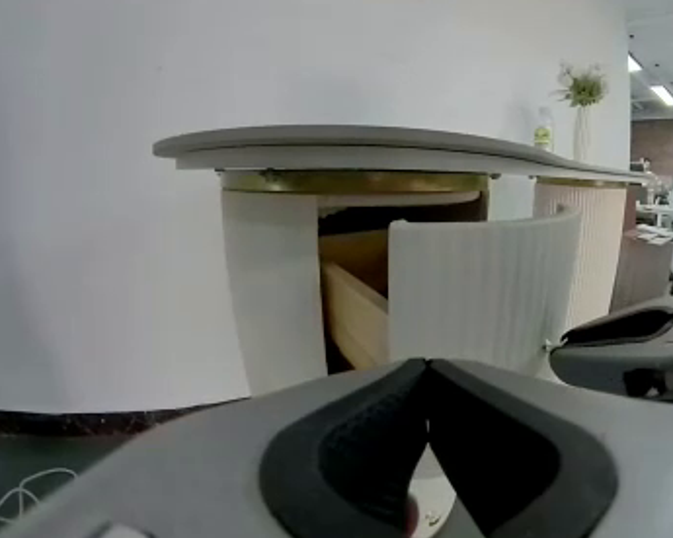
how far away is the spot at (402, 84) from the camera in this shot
Close to 75.4 cm.
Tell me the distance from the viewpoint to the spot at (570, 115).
The spot at (570, 115) sits about 98.4 cm away.
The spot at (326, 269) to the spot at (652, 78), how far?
Best guess: 588.2 cm.
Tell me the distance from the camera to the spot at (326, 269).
Around 30.1 cm.
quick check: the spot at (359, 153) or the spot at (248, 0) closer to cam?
Should be the spot at (359, 153).
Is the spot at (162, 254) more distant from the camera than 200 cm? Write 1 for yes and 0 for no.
0
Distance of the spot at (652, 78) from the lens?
The camera is 221.8 cm from the spot at (652, 78).
